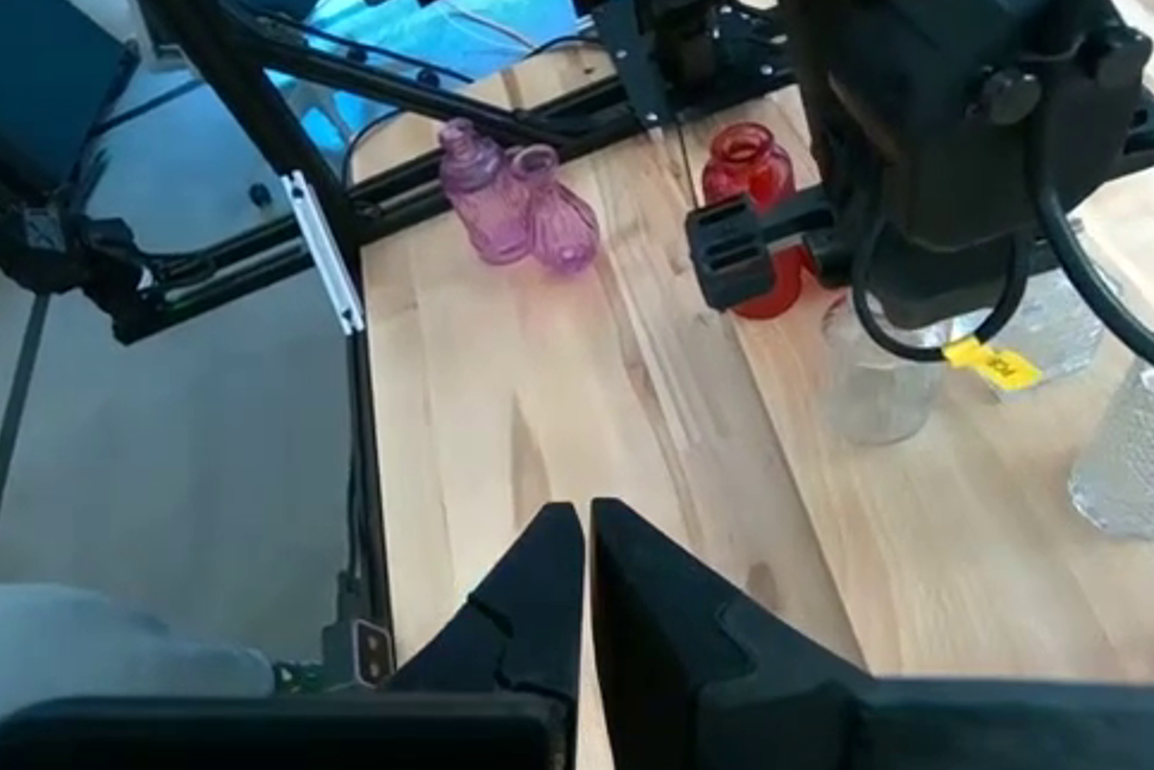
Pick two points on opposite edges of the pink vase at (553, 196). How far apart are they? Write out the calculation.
Actual span ≈ 10.6 cm
Opposite edges: (541, 146), (573, 271)
Apparent span = √((573 - 541)² + (271 - 146)²) = 129 px
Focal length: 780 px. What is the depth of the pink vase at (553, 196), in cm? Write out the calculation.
Depth = focal length × actual span / apparent span = 780 × 10.6 / 129 = 64.1 cm
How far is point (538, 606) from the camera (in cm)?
7.3
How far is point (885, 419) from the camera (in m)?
0.440
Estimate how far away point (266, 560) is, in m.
1.663
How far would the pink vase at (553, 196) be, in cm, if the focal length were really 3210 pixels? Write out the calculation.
Depth = focal length × actual span / apparent span = 3210 × 10.6 / 129 = 263.8 cm
